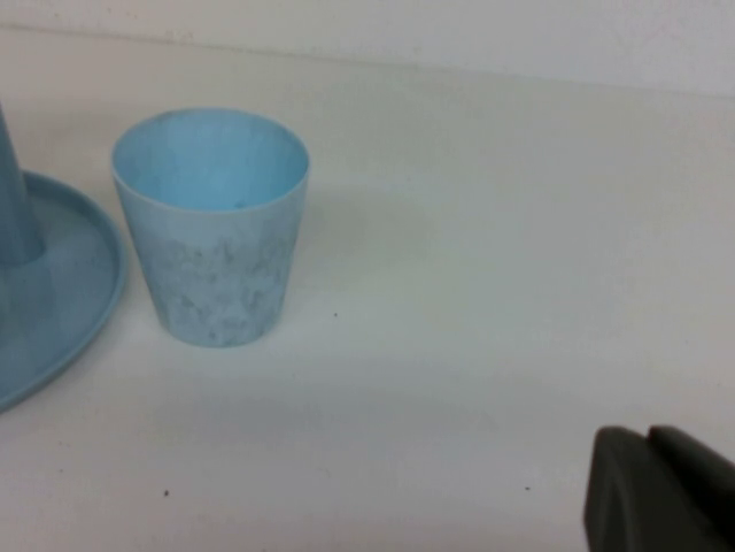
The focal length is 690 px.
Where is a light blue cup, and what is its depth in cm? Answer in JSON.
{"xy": [215, 224], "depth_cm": 25.5}
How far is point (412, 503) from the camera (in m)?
0.274
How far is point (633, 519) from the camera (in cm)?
9.1
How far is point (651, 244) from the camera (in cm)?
42.6
